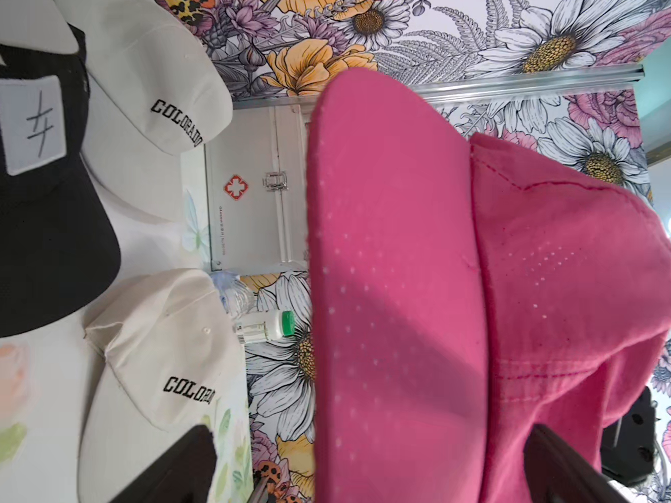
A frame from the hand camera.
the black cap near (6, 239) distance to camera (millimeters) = 207
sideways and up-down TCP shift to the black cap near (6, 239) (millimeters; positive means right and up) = (-223, +1)
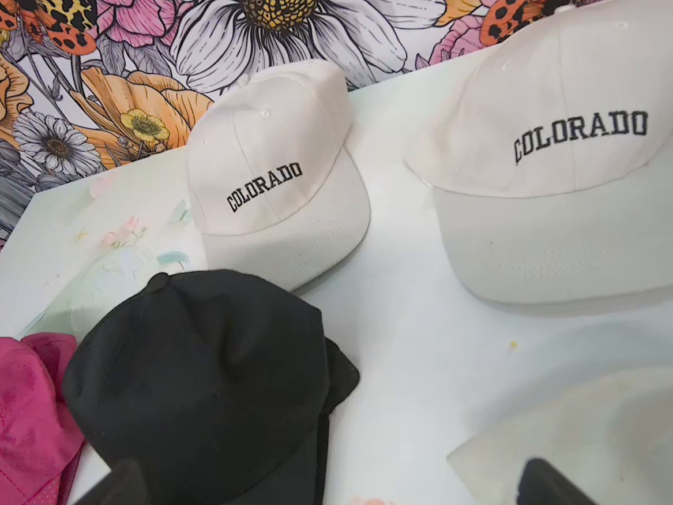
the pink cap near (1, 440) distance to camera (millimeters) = 318
